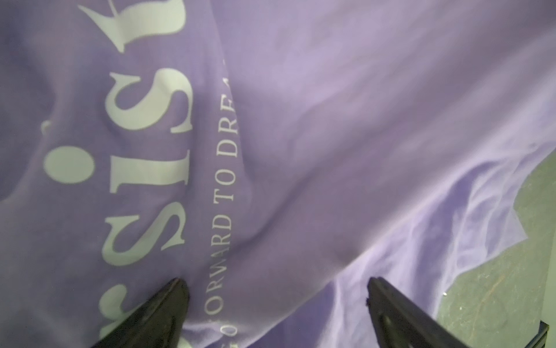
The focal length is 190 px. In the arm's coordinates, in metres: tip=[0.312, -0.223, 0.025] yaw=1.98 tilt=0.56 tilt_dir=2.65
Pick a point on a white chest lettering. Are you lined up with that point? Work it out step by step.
White chest lettering: at (150, 172)
Going straight down, the gripper lands at: (263, 267)
Error right in the picture ≈ -0.050 m
Error up in the picture ≈ 0.053 m
Picture right, in the arm's axes = (cos(yaw), sin(yaw)) = (cos(1.98), sin(1.98)) = (-0.398, 0.917)
Picture up, in the arm's axes = (-sin(yaw), cos(yaw)) = (-0.917, -0.398)
Move = error right · picture right + error up · picture up = -0.050 · (-0.398, 0.917) + 0.053 · (-0.917, -0.398) = (-0.029, -0.067) m
New position = tip + move = (0.312, -0.223) + (-0.029, -0.067) = (0.283, -0.290) m
Length of the move = √((-0.029)² + (-0.067)²) = 0.073 m
Lined up (within 0.02 m)? 0.073 ≥ 0.02, so no
